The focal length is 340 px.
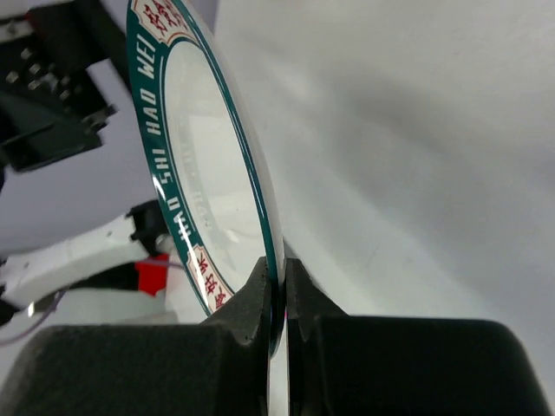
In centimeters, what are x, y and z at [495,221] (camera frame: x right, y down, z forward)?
(15.2, 0.8, 24.1)

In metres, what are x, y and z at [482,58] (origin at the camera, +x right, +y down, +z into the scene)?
(0.143, -0.109, 0.241)

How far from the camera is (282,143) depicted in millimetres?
468

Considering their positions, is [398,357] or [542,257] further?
[542,257]

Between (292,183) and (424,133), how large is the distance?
0.20m

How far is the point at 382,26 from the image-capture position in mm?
311

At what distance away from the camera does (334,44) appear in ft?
1.21

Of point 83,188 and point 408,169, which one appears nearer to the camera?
point 408,169

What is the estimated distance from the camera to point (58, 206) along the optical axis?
2.440ft

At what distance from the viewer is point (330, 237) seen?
0.40 metres

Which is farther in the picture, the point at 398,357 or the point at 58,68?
the point at 58,68

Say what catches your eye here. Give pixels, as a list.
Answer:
- plate (208, 165)

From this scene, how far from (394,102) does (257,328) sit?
286mm

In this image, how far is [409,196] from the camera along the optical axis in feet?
0.99

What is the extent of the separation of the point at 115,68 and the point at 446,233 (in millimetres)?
320

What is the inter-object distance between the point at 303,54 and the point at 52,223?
26.67 inches

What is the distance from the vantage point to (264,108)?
0.50m

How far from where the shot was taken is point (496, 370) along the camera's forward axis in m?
0.03
